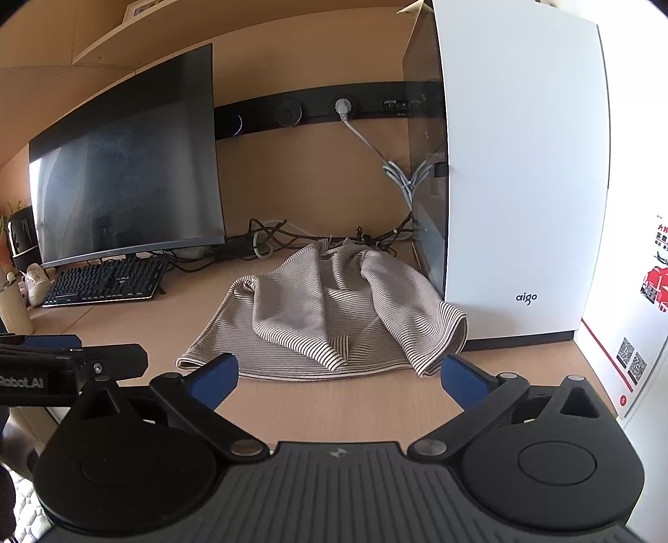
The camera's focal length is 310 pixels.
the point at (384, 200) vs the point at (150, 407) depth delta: 24.6in
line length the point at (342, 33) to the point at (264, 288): 23.2in
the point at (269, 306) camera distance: 18.8in
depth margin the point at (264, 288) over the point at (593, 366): 9.2in
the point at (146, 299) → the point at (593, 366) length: 30.9in
